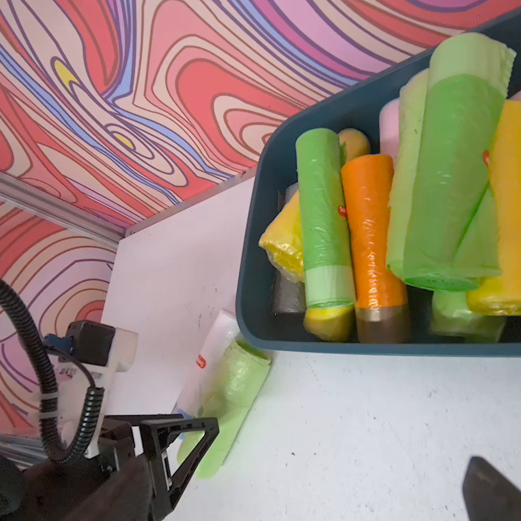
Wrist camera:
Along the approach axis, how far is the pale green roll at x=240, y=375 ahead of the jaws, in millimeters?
~216 millimeters
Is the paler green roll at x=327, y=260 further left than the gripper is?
Nope
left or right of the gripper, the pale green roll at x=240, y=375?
Left
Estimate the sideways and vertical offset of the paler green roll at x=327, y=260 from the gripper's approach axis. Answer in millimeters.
16 millimeters right and 23 millimeters down
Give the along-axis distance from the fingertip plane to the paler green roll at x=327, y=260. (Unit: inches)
~7.9 inches
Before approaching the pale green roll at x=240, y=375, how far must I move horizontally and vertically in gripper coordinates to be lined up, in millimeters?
72 millimeters left and 152 millimeters down
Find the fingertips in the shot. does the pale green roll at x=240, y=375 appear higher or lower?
Higher
